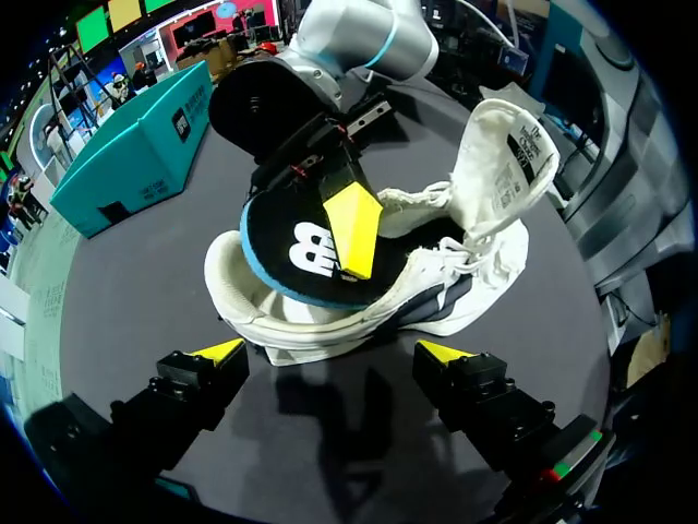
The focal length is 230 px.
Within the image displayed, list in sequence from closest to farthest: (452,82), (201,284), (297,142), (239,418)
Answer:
(297,142) < (239,418) < (201,284) < (452,82)

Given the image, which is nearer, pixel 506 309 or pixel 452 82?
pixel 506 309

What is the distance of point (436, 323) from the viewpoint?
0.594 ft

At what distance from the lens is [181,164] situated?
0.28 m

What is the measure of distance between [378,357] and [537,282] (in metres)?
0.22

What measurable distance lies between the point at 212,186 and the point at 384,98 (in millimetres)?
275

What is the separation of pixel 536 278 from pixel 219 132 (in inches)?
14.17

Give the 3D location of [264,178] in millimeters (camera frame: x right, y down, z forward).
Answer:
(-56, -61, 155)

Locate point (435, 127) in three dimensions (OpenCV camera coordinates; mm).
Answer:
(179, -254, 359)

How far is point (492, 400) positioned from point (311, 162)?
0.509 ft

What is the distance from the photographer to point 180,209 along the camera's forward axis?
27.0 centimetres

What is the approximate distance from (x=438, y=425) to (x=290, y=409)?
133 mm

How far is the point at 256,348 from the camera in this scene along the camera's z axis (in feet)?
0.62

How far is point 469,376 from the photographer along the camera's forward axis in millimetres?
61

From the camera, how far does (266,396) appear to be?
0.17 m

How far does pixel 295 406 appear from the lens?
16.7 centimetres

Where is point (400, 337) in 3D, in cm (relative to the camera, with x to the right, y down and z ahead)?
(5.3, 6.9, 19.5)

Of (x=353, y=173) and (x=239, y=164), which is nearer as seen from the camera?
(x=353, y=173)

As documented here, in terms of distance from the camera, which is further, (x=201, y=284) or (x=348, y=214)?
(x=201, y=284)

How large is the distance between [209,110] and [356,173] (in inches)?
4.25

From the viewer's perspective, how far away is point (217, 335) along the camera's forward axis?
19.4cm

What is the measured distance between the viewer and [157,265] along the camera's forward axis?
0.23 m

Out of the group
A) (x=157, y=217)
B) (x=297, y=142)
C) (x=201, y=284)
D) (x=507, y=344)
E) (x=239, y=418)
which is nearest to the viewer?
(x=297, y=142)
